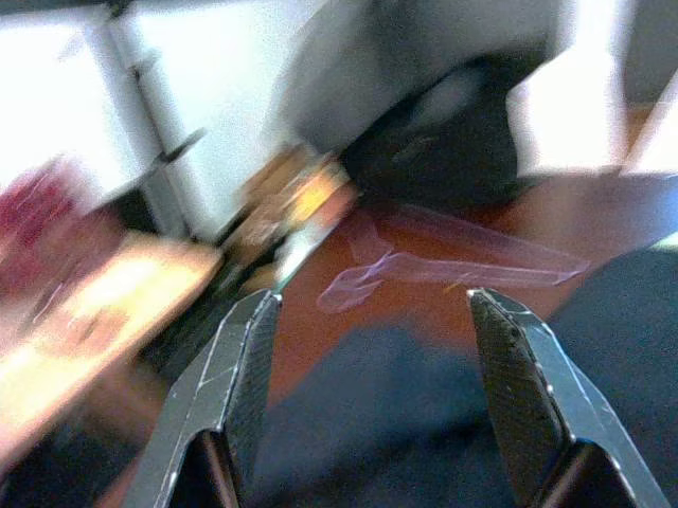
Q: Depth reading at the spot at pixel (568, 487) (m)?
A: about 0.068 meters
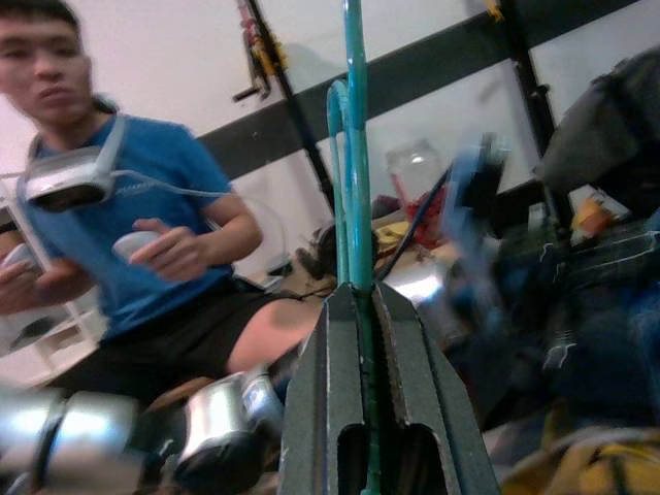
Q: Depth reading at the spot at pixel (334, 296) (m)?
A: about 0.092 meters
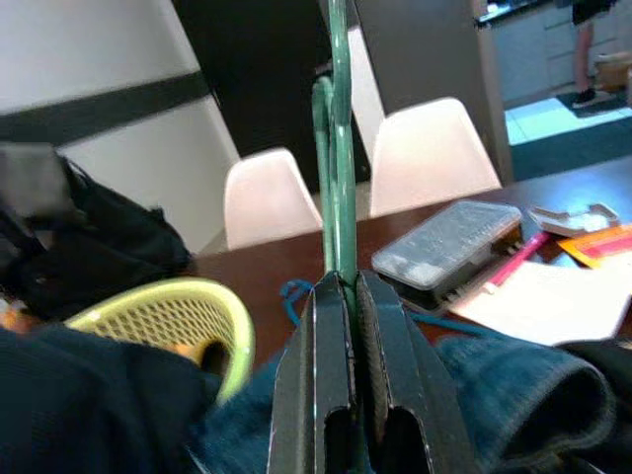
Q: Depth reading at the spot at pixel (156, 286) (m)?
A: about 0.436 meters
